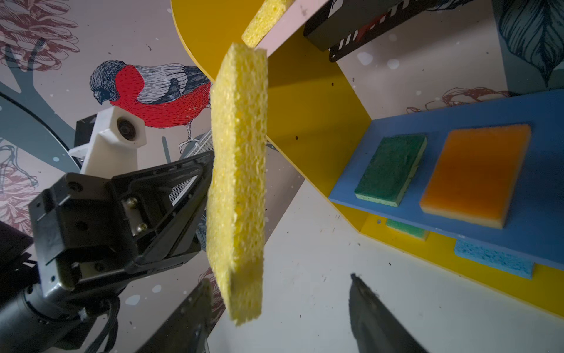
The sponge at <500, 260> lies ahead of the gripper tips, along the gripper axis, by 12.4 cm.
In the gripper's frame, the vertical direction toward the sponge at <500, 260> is down.
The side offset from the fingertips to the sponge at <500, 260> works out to 29.8 cm right.
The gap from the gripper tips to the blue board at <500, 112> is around 35.9 cm.
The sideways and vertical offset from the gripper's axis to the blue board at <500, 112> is 29.4 cm right and 3.8 cm up.
